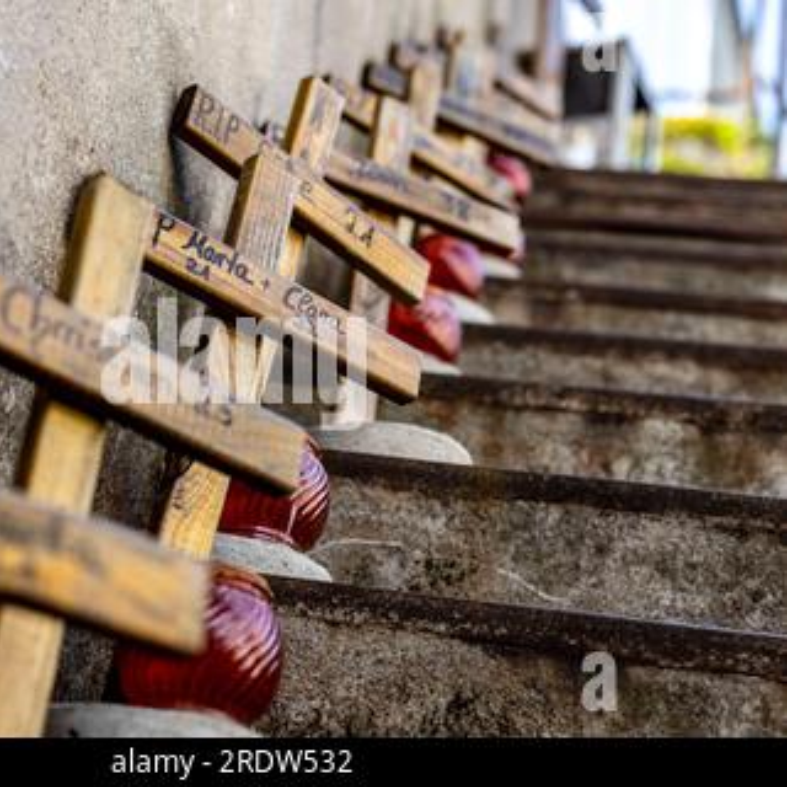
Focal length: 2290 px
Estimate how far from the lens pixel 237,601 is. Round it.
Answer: 1.4 m
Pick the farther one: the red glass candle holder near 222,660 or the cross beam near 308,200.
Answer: The cross beam
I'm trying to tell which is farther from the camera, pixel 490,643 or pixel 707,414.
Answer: Pixel 707,414
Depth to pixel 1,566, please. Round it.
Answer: 1.1 m
